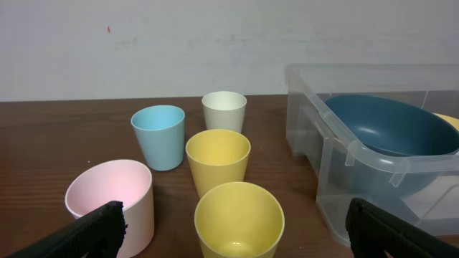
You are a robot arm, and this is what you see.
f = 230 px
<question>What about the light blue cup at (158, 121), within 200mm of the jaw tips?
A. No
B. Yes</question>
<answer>A. No</answer>
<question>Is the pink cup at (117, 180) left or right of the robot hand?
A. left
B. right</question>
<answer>A. left</answer>
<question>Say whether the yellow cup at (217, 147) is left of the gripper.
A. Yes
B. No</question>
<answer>A. Yes</answer>
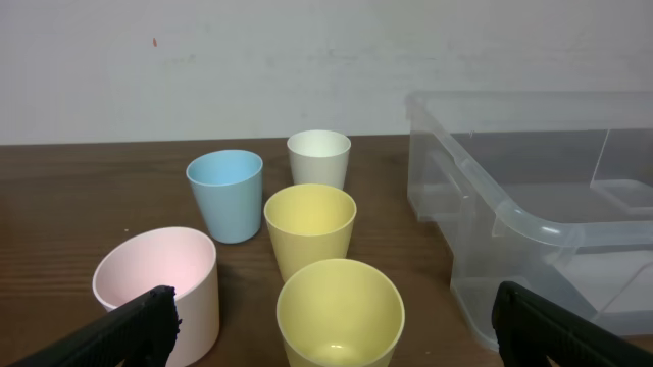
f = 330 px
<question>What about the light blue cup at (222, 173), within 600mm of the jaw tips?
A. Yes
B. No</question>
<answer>A. Yes</answer>
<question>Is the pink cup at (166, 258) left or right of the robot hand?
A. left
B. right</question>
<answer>A. left</answer>
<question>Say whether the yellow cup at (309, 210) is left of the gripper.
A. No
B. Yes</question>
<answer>B. Yes</answer>
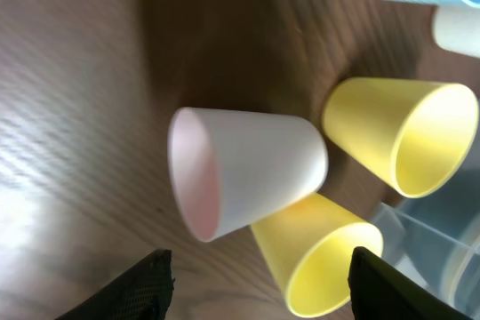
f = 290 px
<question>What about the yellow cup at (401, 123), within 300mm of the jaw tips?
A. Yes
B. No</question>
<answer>A. Yes</answer>
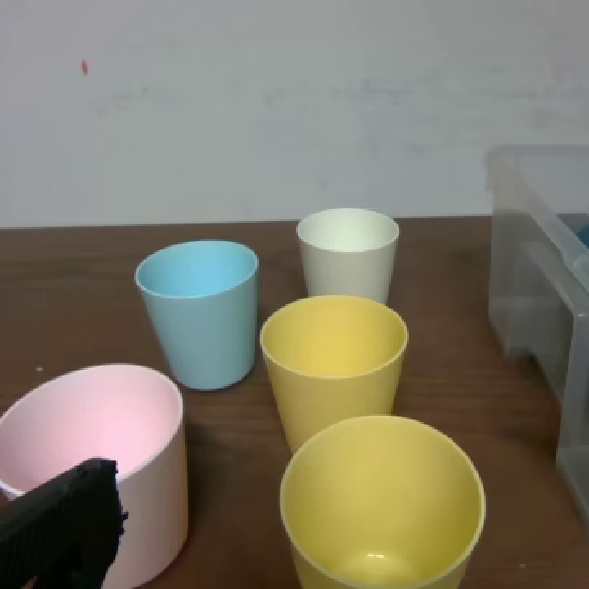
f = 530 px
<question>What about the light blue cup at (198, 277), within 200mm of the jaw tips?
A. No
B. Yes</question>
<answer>A. No</answer>
